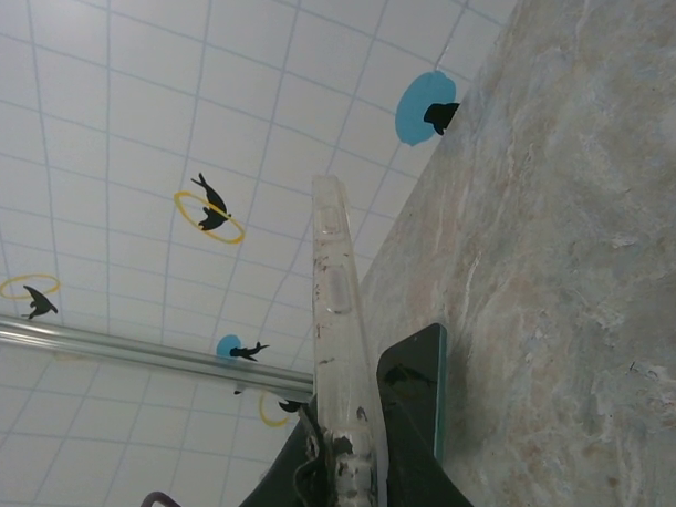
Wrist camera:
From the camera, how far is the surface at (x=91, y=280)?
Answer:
About 68.0 centimetres
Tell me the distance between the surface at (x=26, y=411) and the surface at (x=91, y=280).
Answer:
About 22.2 centimetres
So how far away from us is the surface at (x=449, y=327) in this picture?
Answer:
About 36.8 centimetres
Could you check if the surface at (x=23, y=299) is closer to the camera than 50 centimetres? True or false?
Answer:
False
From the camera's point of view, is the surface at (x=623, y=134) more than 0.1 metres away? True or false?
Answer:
True
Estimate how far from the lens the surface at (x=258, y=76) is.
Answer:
About 47.2 centimetres
